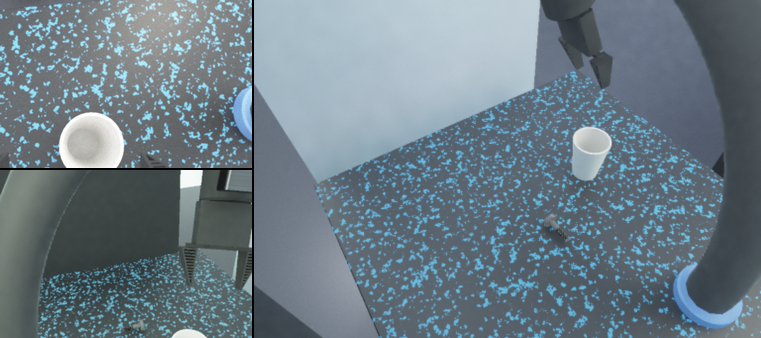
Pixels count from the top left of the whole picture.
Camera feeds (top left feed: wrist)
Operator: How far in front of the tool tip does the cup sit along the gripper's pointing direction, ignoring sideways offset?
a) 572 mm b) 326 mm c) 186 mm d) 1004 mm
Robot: c) 186 mm
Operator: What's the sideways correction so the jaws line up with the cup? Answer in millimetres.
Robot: right 8 mm
